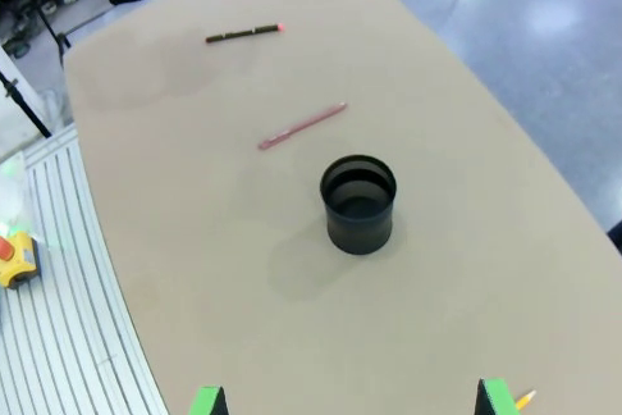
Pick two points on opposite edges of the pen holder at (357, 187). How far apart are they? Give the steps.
Physical size ≈ 12.0 cm
Opposite edges: (358, 155), (358, 254)
Size in the image = 254 − 155 = 99 px
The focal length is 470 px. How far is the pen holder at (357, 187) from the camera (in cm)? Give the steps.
Depth = focal length × physical size ÷ size in the image = 470 × 12.0 ÷ 99 = 57.0 cm
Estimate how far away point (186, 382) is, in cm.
52.5
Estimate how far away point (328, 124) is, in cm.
64.5
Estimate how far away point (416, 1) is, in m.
2.036
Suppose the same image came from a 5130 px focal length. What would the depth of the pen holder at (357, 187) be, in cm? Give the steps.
Depth = focal length × physical size ÷ size in the image = 5130 × 12.0 ÷ 99 = 621.8 cm
